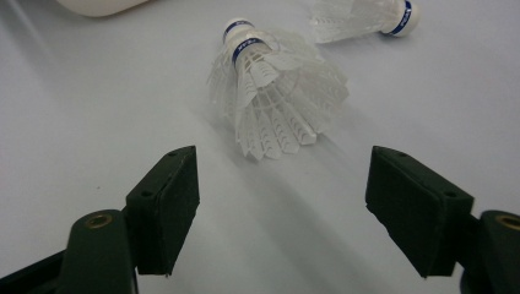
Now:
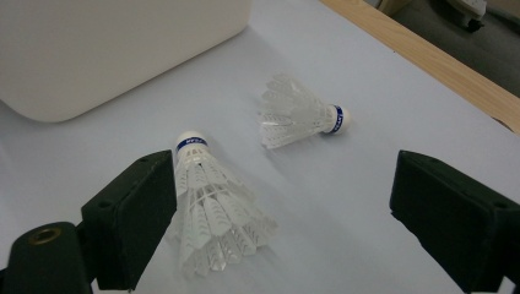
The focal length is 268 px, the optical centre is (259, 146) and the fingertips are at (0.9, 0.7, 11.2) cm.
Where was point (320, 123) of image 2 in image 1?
[381, 20]
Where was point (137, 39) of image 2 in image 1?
out of view
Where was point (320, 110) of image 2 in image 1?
[383, 4]
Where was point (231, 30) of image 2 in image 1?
out of view
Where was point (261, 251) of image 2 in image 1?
[322, 143]
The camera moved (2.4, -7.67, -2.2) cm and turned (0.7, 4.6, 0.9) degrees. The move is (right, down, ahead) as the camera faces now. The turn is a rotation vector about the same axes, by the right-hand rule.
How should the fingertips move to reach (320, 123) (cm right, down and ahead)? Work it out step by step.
Match in image 1: (381, 20)
Lens distortion: small
Corrected for the turn = (381, 20) rotated by (-0.7, -4.6, -0.9) degrees = (353, 26)
Shift in y = 26 - 123 = -97 px
Pixels from centre = 26 - 146 = -120 px
Depth = (focal length · move down - pixels from centre · move ahead) / shift = (268 · (-7.67) - (-120) · (-2.2)) / (-97) = (-2055.56 - 264) / (-97) = -2319.56 / (-97) = 23.9 cm
Right of the camera = (x - centre x) · depth / focal length = (320 - 259) · 23.9 / 268 = 5.4 cm
Down from the camera = (y - centre y) · depth / focal length = (123 - 146) · 23.9 / 268 = -2.1 cm
From the fingertips = (right, down, depth) - fingertips = (5.4, -2.1, 23.9) - (0.9, 0.7, 11.2) = (4.5, -2.8, 12.7) cm
Would closing now pinch that exact spot? no
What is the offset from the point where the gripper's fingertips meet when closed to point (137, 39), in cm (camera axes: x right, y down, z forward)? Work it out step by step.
Match in image 1: out of view, so can't triangulate
Depth ≈ 21.0 cm
Right of the camera = (x - centre x) · depth / focal length = (137 - 259) · 21.0 / 268 = -9.6 cm
Down from the camera = (y - centre y) · depth / focal length = (39 - 146) · 21.0 / 268 = -8.4 cm
From the fingertips = (right, down, depth) - fingertips = (-9.6, -8.4, 21.0) - (0.9, 0.7, 11.2) = (-10.5, -9.1, 9.8) cm
Would closing now pinch that exact spot? no
